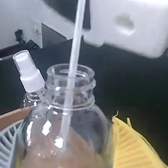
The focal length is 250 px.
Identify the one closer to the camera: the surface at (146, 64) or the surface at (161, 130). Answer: The surface at (161, 130) is closer.
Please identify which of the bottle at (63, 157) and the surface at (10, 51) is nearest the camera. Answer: Should be the bottle at (63, 157).
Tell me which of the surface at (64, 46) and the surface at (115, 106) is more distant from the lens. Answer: The surface at (64, 46) is the farther one.
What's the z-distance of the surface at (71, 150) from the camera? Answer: About 4.0 inches.
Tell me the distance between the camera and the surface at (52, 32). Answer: Somewhere near 60.6 inches.
